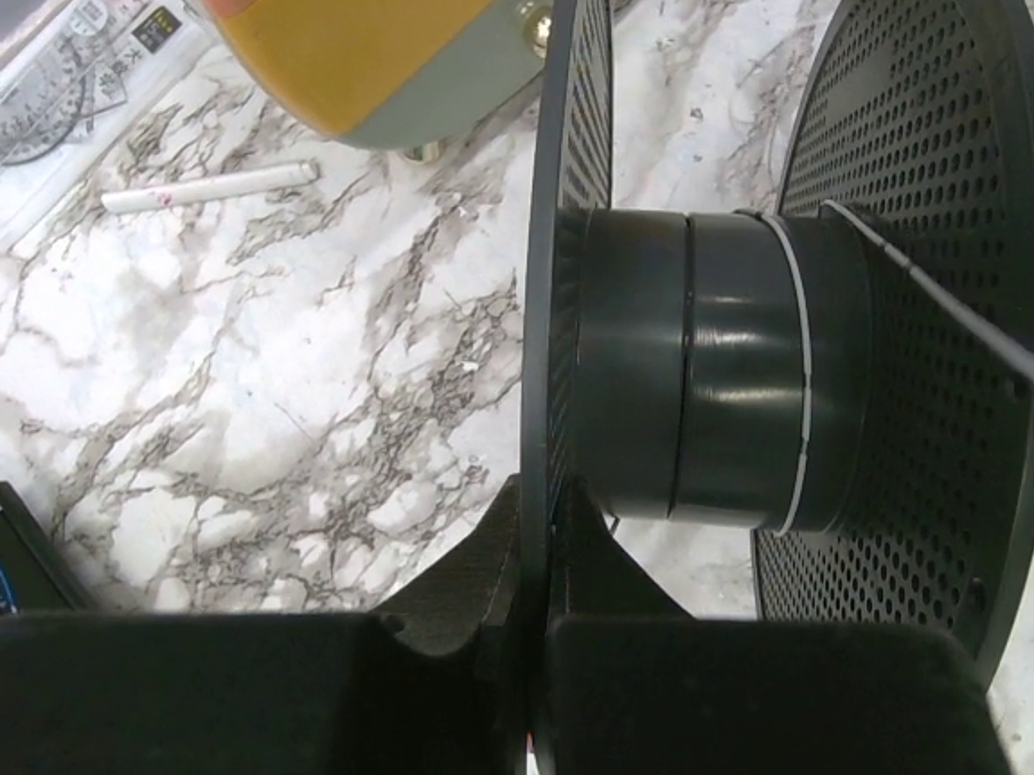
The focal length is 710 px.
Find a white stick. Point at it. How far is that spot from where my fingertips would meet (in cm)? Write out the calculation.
Where the fingertips would meet: pixel (549, 492), depth ≈ 14.9 cm
White stick: pixel (229, 186), depth ≈ 39.4 cm
Ahead = object depth − fingertip depth = 39.4 − 14.9 = 24.5 cm
Right of the fingertips ≈ -19.2 cm
Down from the fingertips ≈ -14.1 cm
Distance = √(ahead² + right² + down²) = √(24.5² + (-19.2)² + (-14.1)²) = 34.2 cm
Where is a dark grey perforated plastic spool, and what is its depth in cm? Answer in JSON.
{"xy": [925, 128], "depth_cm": 13.7}
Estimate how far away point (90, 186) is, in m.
0.408
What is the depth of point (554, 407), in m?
0.115
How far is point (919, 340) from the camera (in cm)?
13.5
